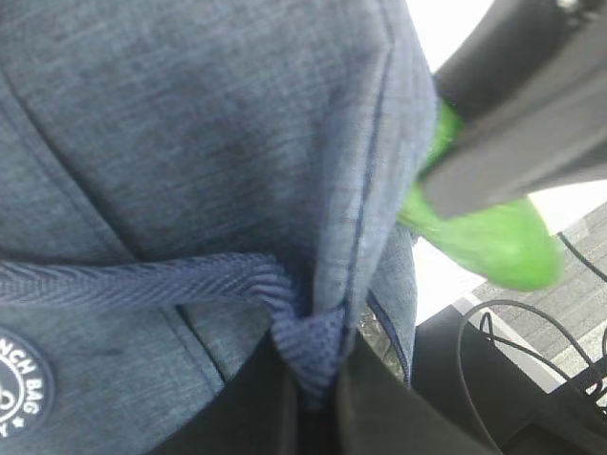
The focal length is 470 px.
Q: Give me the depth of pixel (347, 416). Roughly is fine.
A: 0.07 meters
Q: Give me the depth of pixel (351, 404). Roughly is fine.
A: 0.07 meters
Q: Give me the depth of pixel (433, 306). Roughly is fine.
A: 0.35 meters
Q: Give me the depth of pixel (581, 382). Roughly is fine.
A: 0.54 meters
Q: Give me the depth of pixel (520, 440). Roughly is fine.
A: 0.51 meters
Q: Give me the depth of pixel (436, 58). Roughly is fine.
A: 0.31 meters
